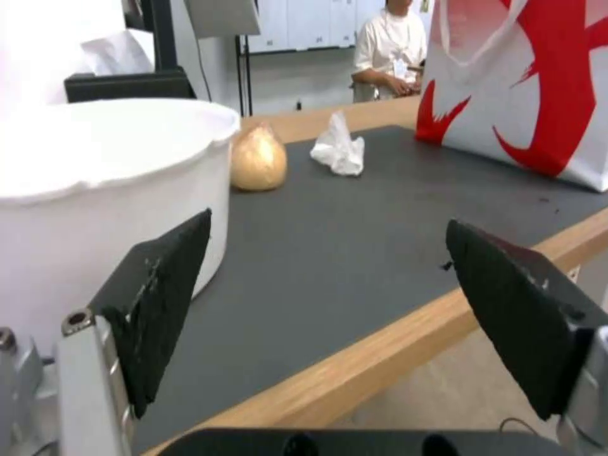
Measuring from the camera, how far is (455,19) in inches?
17.39

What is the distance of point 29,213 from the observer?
155 mm

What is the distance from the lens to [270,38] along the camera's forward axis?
273.3 cm

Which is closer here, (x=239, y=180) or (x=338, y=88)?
(x=239, y=180)

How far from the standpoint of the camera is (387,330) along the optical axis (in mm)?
222

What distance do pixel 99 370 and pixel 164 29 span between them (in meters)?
0.874

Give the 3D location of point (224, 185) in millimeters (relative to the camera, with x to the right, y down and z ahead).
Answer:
(-64, -27, 254)

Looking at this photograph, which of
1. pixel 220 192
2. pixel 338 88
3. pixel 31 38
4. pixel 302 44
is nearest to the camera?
pixel 220 192

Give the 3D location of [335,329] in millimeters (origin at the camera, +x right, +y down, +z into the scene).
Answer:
(24, 55, 224)

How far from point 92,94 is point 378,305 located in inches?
22.22

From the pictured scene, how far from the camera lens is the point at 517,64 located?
0.393m

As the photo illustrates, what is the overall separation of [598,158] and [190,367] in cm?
48.8

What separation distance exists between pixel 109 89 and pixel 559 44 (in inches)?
26.58

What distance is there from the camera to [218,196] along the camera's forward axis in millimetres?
245

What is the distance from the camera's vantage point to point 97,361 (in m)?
0.066

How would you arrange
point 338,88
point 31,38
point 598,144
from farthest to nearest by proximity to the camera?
point 338,88, point 31,38, point 598,144

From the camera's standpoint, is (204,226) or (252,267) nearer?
(204,226)

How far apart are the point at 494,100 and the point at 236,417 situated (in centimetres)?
45.9

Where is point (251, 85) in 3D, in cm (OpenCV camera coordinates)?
(-49.2, -103.8, 296.1)

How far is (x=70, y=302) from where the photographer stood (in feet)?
0.607

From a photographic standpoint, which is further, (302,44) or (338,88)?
(338,88)

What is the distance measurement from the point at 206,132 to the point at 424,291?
235 millimetres

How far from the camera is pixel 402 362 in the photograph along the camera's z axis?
0.694ft
